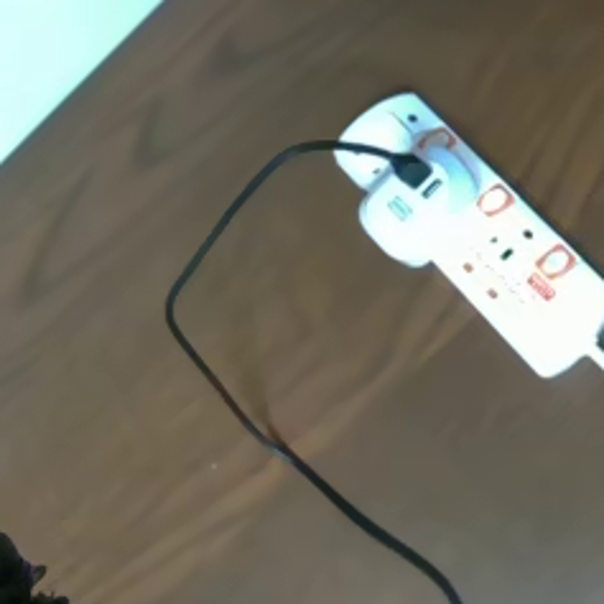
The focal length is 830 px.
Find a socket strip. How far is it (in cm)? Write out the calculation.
Position in the image: (505, 258)
Endpoints: (439, 268), (517, 191)
Span in pixels = √((517 - 439)² + (268 - 191)²) = 110 px
Physical span ≈ 6.6 cm
Distance from the camera = focal length · physical span / span in pixels = 830 · 6.6 / 110 = 49.8 cm
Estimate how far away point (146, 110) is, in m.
0.62
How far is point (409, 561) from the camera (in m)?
0.50
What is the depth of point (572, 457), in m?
0.48
